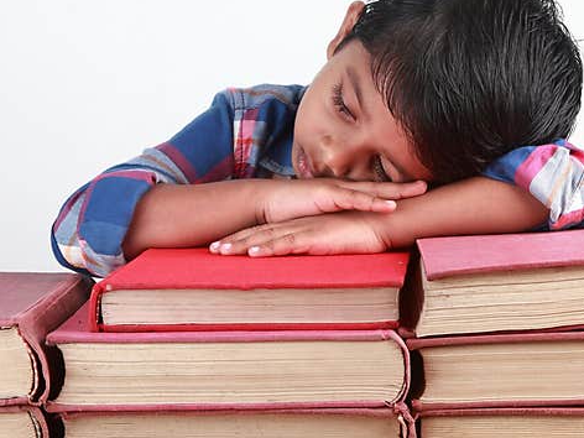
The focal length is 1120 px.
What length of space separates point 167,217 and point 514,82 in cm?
43

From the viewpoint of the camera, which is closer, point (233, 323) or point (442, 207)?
point (233, 323)

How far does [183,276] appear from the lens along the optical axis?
101 centimetres

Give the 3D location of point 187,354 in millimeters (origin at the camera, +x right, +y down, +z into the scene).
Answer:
(-90, 117, 973)

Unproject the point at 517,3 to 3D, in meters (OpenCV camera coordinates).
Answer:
(0.27, -0.26, 1.33)

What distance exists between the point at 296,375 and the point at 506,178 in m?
0.41

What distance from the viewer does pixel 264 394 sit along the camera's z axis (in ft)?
3.18

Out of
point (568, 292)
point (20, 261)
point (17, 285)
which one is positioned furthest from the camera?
point (20, 261)

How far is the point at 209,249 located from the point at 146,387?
0.26 m

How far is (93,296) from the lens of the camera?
99 centimetres

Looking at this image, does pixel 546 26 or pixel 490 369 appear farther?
pixel 546 26

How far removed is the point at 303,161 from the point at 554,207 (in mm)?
322

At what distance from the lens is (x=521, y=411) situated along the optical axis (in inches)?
37.8

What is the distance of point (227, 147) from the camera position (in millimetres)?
1502

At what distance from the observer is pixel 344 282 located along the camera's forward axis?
0.97 metres

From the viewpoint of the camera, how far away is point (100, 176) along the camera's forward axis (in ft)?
4.43

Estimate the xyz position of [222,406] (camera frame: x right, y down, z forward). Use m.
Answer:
(-0.06, 0.16, 0.97)

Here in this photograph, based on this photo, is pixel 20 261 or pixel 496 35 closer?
pixel 496 35

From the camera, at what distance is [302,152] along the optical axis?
4.49 feet

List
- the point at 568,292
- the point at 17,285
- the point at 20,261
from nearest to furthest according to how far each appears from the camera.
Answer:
the point at 568,292
the point at 17,285
the point at 20,261

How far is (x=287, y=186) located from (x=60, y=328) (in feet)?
1.13

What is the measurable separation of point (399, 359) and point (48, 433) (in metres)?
0.32

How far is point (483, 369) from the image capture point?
3.17 feet
